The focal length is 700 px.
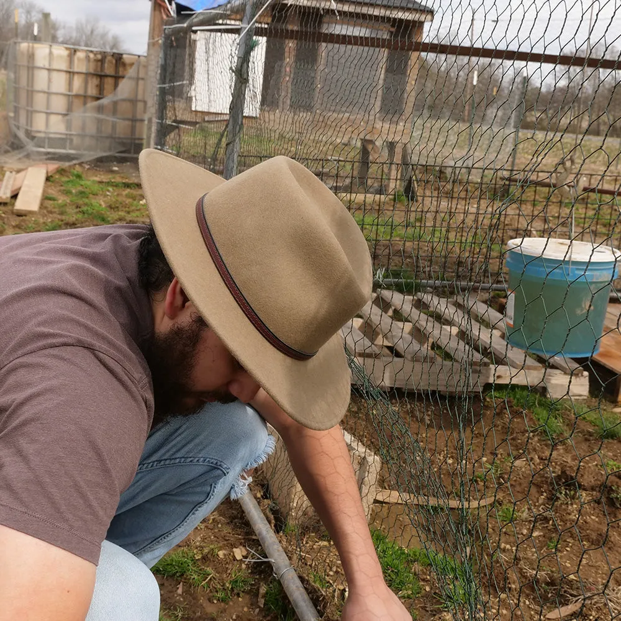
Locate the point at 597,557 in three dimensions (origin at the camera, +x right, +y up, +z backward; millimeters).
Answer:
(1014, -874, -2492)

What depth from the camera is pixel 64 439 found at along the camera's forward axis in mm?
1014

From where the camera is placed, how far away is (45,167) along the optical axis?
31.0 feet

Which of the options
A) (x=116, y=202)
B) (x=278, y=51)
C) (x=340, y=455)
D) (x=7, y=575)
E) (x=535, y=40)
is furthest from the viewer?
(x=116, y=202)

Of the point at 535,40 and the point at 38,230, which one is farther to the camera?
the point at 38,230

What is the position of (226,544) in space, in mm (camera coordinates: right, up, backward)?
(-291, -816, -2457)

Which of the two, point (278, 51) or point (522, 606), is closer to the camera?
point (522, 606)

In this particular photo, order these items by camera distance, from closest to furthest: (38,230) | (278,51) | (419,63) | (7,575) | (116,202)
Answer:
(7,575) → (419,63) → (278,51) → (38,230) → (116,202)

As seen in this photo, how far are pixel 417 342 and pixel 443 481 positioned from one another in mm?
1111

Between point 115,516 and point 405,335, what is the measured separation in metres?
2.34

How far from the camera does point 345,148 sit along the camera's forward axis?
10.8 ft

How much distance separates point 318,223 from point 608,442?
262 cm

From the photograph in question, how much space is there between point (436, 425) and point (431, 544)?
1137 mm

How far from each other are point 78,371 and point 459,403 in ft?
9.23

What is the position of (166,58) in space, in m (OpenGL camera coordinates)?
(-1.91, 3.34, -9.34)

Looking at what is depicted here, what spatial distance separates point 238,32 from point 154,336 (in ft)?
13.8

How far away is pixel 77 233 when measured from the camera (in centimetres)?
160

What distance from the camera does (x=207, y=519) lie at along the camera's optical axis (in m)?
2.60

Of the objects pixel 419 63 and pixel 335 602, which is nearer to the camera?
pixel 335 602

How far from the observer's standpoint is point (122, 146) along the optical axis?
11.1 meters

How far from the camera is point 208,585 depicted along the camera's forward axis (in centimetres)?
227

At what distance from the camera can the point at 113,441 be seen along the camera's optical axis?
1.10 metres

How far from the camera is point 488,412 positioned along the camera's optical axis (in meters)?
3.56
